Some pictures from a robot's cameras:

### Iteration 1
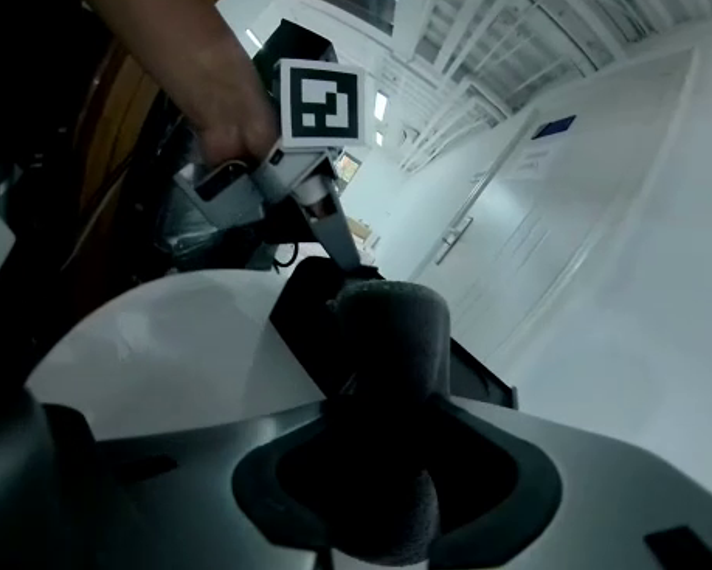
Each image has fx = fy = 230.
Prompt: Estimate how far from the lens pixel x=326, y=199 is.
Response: 19.4cm.

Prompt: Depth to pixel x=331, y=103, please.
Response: 14.4cm.

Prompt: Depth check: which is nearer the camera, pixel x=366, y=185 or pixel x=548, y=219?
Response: Pixel x=548, y=219.

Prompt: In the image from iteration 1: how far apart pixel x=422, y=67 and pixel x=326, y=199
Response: 286.5cm.

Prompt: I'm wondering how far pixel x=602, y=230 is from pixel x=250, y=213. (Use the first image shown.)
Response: 74.7cm.


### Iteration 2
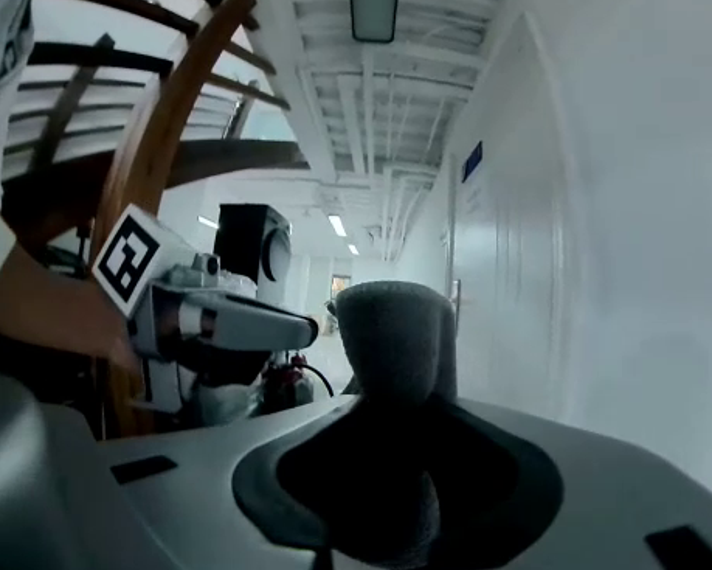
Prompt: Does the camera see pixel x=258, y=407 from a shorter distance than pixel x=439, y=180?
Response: Yes.

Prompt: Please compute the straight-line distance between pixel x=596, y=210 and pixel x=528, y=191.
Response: 30.8cm.

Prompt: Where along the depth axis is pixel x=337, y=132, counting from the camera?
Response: 220.6cm.

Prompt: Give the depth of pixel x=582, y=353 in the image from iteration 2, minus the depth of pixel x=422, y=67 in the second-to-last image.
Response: -150.3cm.

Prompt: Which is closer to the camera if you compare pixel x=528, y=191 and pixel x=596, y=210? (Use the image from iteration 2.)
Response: Pixel x=596, y=210.

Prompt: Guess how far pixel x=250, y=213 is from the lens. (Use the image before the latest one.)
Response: 18.6cm.

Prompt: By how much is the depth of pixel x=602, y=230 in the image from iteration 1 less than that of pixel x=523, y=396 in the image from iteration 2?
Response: 15.9cm.

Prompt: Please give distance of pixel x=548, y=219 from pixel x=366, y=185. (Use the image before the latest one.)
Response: 445.2cm.

